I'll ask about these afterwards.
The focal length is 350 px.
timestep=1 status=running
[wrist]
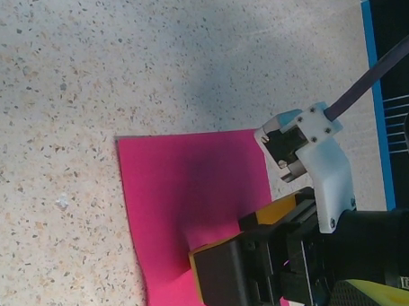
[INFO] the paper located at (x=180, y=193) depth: 0.275m.
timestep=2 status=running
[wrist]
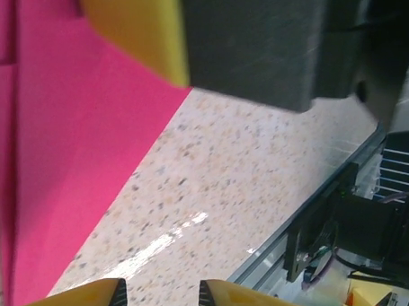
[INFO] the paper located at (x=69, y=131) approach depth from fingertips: 0.042m.
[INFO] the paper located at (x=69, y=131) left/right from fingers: Left: 0.032m.
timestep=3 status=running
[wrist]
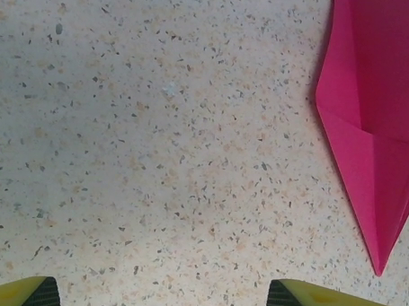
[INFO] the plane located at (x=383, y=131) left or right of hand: Right.
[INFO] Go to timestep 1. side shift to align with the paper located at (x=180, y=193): Right: 0.013m.
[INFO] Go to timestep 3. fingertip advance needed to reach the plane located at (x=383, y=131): 0.156m.
